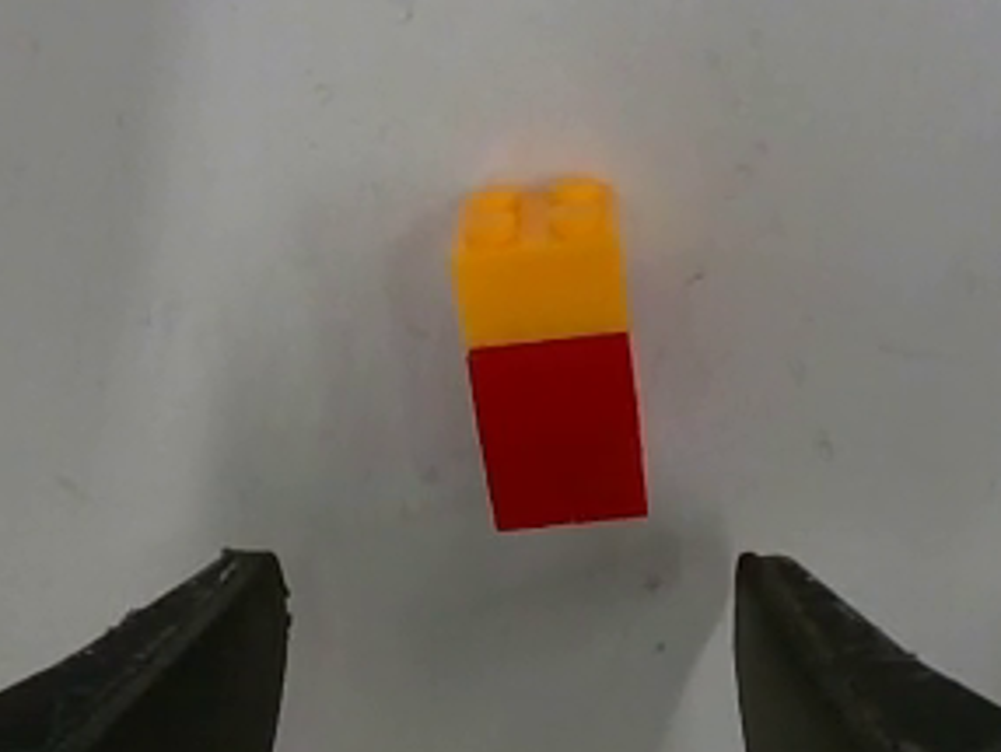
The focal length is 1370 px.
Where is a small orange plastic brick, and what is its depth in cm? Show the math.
Location: (537, 250)
Edge pixels: (452, 272), (622, 252)
Size in the image = sqrt((622 - 452)**2 + (272 - 252)**2) = 171 px
Actual size ~ 1.6 cm
Depth = focal length * actual size / size in the image = 1370 * 1.6 / 171 = 12.8 cm
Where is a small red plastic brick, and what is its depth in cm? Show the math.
Location: (554, 400)
Edge pixels: (481, 441), (637, 424)
Size in the image = sqrt((637 - 481)**2 + (441 - 424)**2) = 157 px
Actual size ~ 1.6 cm
Depth = focal length * actual size / size in the image = 1370 * 1.6 / 157 = 14.0 cm
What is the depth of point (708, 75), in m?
0.134
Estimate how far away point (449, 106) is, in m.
0.136
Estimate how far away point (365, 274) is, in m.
0.144
